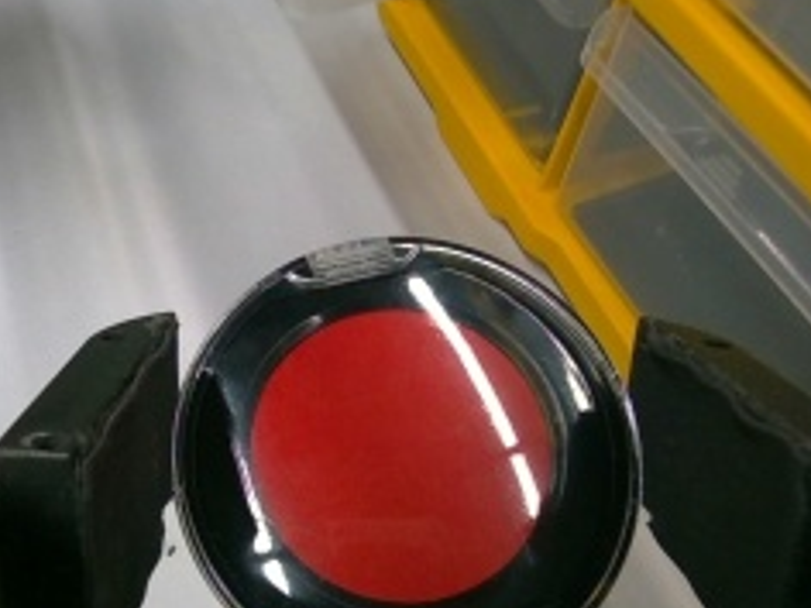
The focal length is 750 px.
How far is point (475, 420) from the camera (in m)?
0.083
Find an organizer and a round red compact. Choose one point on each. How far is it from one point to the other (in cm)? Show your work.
Organizer: at (726, 262), depth ≈ 20.5 cm
Round red compact: at (407, 441), depth ≈ 8.3 cm
Difference in the image plane ≈ 10.5 cm
Depth difference = 20.5 - 8.3 = 12.2 cm
Distance = sqrt(difference in the image plane^2 + depth difference^2) = sqrt(10.5^2 + 12.2^2) = 16.1 cm
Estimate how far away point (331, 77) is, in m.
0.335
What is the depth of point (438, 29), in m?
0.319
